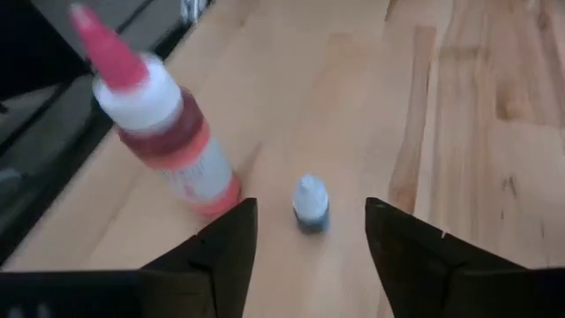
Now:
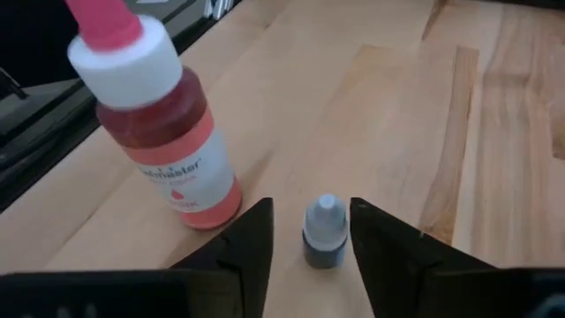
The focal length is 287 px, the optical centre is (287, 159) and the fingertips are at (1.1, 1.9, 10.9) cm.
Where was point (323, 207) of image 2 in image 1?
[306, 184]
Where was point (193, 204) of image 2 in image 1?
[201, 196]
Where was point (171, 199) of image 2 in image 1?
[183, 193]
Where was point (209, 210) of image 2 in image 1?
[214, 200]
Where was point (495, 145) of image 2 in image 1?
[450, 113]
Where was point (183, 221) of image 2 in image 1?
[194, 210]
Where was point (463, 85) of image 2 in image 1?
[422, 61]
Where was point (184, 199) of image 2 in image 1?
[193, 192]
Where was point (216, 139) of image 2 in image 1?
[214, 142]
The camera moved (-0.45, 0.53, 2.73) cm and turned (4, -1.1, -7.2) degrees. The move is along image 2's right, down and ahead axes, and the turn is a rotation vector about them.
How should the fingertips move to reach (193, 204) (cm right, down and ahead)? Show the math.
Match in image 1: (201, 196)
Lens distortion: small
Without the rotation = (201, 196) rotated by (-4, 1.1, 7.2) degrees = (201, 205)
Disparity in x = 201 - 193 = 8 px, too small to triangulate
Estimated depth ~ 12.2 cm
Right of the camera = (x - centre x) * depth / focal length = (193 - 287) * 12.2 / 287 = -4.0 cm
Down from the camera = (y - centre y) * depth / focal length = (204 - 159) * 12.2 / 287 = 1.9 cm
From the fingertips = (right, down, depth) - fingertips = (-4.0, 1.9, 12.2) - (1.1, 1.9, 10.9) = (-5.1, 0.0, 1.3) cm
Between the fingers? no
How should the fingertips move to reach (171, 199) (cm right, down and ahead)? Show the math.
Match in image 1: (183, 193)
Lens distortion: small, but the shift is too small to rely on once the turn is undone
Estimated depth ~ 11.9 cm
Right of the camera = (x - centre x) * depth / focal length = (171 - 287) * 11.9 / 287 = -4.8 cm
Down from the camera = (y - centre y) * depth / focal length = (199 - 159) * 11.9 / 287 = 1.7 cm
From the fingertips = (right, down, depth) - fingertips = (-4.8, 1.7, 11.9) - (1.1, 1.9, 10.9) = (-5.9, -0.2, 1.0) cm
Between the fingers? no
